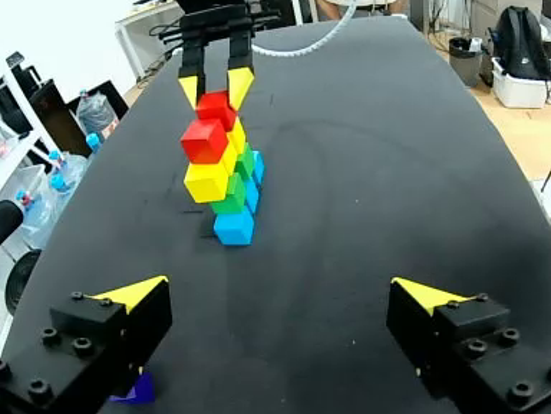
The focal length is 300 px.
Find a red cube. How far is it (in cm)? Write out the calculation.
Position in the image: (204, 140)
Opposite edges: (204, 120), (204, 163)
Apparent size = 163 − 120 = 43 px
Physical size ≈ 3.9 cm
Distance = focal length × physical size ÷ apparent size = 300 × 3.9 ÷ 43 = 27.2 cm
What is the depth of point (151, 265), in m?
0.312
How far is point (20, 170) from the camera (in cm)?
134.7
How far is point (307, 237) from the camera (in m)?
0.300
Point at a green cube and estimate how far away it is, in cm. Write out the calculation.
Position in the image: (233, 204)
Opposite edges: (222, 214), (243, 183)
Apparent size = √((243 − 222)² + (214 − 183)²) = 37 px
Physical size ≈ 3.7 cm
Distance = focal length × physical size ÷ apparent size = 300 × 3.7 ÷ 37 = 30.0 cm
